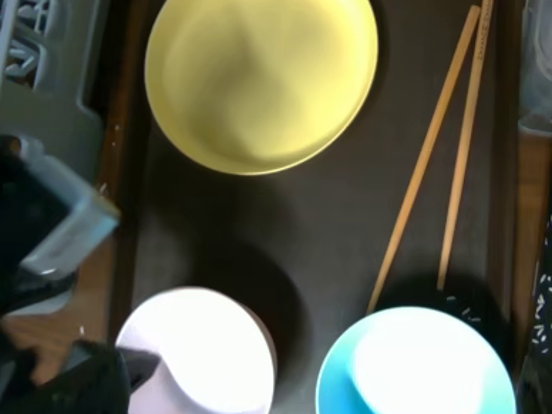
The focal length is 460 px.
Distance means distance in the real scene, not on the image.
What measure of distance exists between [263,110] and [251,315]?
0.523 feet

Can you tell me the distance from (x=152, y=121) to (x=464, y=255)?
0.886 feet

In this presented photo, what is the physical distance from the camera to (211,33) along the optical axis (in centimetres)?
38.7

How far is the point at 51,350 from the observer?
1.322ft

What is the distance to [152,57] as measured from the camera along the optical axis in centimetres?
38.6

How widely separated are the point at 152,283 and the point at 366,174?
192 millimetres

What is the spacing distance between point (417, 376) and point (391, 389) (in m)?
0.020

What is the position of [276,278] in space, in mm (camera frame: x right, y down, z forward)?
(1, 54, 352)

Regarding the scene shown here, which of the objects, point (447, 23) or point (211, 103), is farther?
point (211, 103)

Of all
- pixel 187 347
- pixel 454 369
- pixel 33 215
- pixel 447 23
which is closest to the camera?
pixel 33 215

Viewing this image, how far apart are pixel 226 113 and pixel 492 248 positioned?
226 mm

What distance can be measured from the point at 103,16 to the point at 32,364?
30.5cm

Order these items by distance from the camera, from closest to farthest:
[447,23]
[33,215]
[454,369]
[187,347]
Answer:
1. [33,215]
2. [454,369]
3. [447,23]
4. [187,347]

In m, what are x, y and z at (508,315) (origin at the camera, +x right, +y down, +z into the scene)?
(0.159, 0.074, 0.300)

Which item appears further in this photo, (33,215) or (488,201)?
(488,201)

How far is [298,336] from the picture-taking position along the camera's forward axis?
34.1 cm

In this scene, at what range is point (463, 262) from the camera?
312 mm

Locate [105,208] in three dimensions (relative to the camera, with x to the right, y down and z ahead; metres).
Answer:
(-0.077, 0.001, 0.219)

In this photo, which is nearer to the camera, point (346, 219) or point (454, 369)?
point (454, 369)

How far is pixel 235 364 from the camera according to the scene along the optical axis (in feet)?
1.154

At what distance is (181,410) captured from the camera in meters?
0.351

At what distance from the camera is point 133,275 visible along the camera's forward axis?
1.271 feet

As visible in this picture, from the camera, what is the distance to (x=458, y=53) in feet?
1.081
